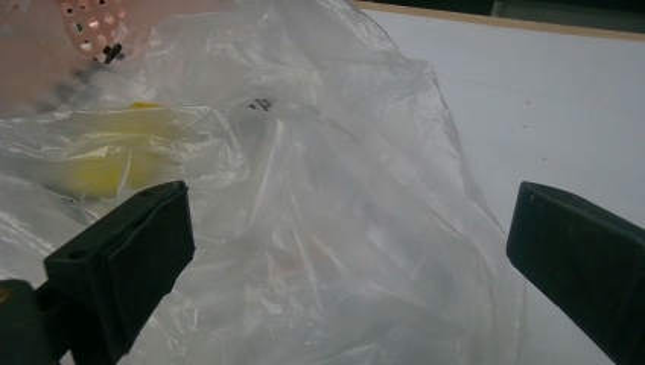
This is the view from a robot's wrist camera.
how far away is the bag seen at column 327, row 213 from the camera in this shot
A rough figure will do. Use a full sentence. Answer: From the lens, the bag seen at column 327, row 213 is about 0.18 m away.
Can you tell if the surface at column 539, row 324 is more than 0.2 m away from the camera? (Y/N) Answer: N
Along the viewing direction, how far away is the surface at column 146, row 224? A rough figure will do. Use a full sentence. Answer: The surface at column 146, row 224 is at a depth of 0.07 m.
Judging by depth only, is the surface at column 511, row 338 nearer to the viewer than the surface at column 507, row 73? (Y/N) Answer: Y
Depth check: is the surface at column 577, row 149 in front of the surface at column 432, row 102 from the camera's point of view? (Y/N) Answer: N
Where along the depth axis is the surface at column 171, row 304, counting from the camera? A rough figure will do. Use a full sentence. Answer: The range from the camera to the surface at column 171, row 304 is 0.15 m.
distance the surface at column 432, row 102 and the bag seen at column 327, row 213
A rough figure will do. Use a full sentence. Answer: The direct distance between the surface at column 432, row 102 and the bag seen at column 327, row 213 works out to 0.08 m.
